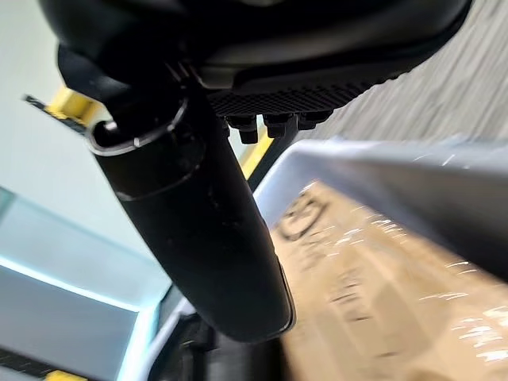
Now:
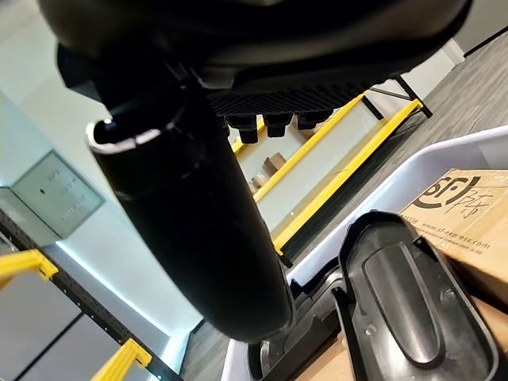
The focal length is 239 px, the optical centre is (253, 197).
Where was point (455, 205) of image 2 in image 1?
[299, 250]
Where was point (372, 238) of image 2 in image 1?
hidden
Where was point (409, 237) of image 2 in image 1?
hidden
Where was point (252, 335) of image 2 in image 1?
on the gripper
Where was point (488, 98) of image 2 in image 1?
hidden
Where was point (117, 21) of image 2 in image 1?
on the gripper
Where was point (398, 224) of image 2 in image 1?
hidden
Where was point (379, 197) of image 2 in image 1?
hidden
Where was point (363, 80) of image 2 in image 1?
on the gripper
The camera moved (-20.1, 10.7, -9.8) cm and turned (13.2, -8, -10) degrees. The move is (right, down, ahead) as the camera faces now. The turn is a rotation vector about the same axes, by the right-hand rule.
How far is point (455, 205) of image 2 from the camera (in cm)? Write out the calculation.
Match in image 1: (299, 250)
Lens distortion: small
With the camera's turn undone = (299, 250) rotated by (-13.2, 8, 10) degrees = (324, 327)
Parallax in x = 324 − 455 = -131 px
Pixels from centre = 324 − 253 = 71 px
Depth = (focal length × move right − pixels from centre × move ahead) / parallax = (239 × (-20.1) − 71 × (-9.8)) / (-131) = (-4803.9 − (-695.8)) / (-131) = -4108.1 / (-131) = 31.4 cm
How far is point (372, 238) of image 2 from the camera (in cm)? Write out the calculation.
Match in image 1: hidden, so can't triangulate
Depth by eye ≈ 40.9 cm
